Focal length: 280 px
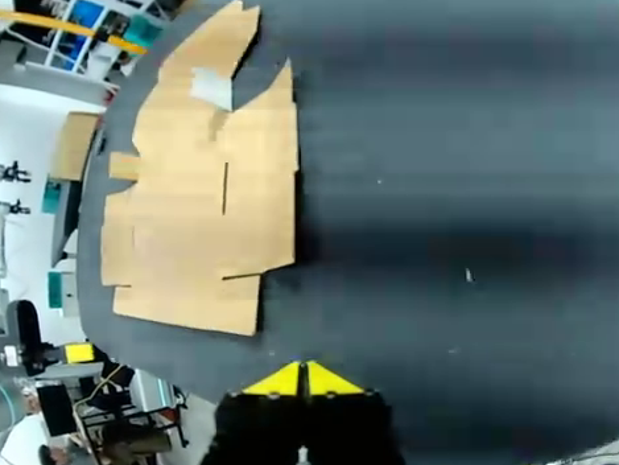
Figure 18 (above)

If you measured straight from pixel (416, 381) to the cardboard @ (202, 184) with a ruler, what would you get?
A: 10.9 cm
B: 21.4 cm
B
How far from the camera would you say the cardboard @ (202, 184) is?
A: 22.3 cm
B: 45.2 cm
A
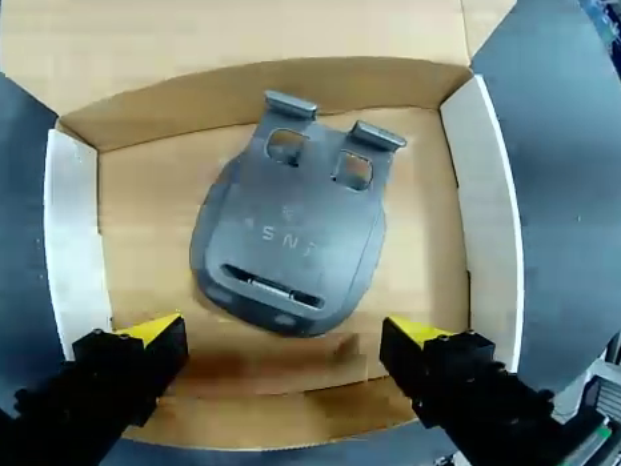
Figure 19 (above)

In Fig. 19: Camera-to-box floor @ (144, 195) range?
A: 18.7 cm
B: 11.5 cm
B
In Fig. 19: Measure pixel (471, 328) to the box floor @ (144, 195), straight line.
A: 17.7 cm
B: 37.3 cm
A
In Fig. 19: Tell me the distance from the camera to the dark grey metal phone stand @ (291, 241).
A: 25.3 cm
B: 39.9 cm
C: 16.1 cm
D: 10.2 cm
D
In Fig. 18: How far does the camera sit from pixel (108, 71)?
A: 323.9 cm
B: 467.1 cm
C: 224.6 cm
C
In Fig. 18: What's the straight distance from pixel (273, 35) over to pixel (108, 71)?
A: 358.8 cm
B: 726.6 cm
A
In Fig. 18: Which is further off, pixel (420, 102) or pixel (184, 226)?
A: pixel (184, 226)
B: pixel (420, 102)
A
